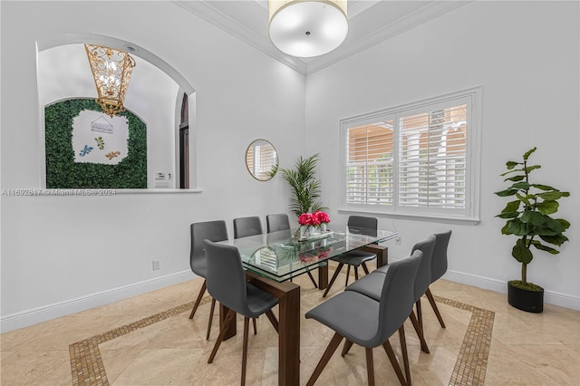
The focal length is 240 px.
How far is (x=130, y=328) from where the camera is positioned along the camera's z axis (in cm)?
218

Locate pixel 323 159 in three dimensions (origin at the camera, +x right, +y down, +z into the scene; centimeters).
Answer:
(63, -65, 466)

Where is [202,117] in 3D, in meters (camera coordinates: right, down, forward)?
(-1.21, -1.04, 3.37)

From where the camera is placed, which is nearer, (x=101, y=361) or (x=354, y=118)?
(x=101, y=361)

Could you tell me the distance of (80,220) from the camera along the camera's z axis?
2.49m

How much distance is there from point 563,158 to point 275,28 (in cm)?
314

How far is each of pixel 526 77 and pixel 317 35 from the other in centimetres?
252

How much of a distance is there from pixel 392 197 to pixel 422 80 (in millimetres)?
1715

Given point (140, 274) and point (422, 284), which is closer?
point (422, 284)

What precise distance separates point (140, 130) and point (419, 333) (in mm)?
5281

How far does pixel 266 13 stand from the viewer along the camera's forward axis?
11.4 ft

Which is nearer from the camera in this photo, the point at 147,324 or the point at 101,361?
the point at 101,361

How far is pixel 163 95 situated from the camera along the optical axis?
4.94 m

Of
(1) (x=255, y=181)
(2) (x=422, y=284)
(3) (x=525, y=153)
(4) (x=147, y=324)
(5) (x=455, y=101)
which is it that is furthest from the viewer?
(1) (x=255, y=181)

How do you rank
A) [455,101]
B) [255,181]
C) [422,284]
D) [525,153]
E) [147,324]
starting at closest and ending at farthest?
1. [422,284]
2. [147,324]
3. [525,153]
4. [455,101]
5. [255,181]

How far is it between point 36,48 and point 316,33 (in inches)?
101

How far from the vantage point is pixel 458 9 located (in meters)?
3.13

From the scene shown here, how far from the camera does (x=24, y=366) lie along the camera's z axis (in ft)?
5.64

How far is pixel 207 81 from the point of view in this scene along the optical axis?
343 centimetres

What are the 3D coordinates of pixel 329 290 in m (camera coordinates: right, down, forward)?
(0.47, 1.15, 2.90)

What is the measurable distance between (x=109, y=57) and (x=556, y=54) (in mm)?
4988

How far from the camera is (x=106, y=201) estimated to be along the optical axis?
2.64 m

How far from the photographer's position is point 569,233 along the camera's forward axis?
2521 mm
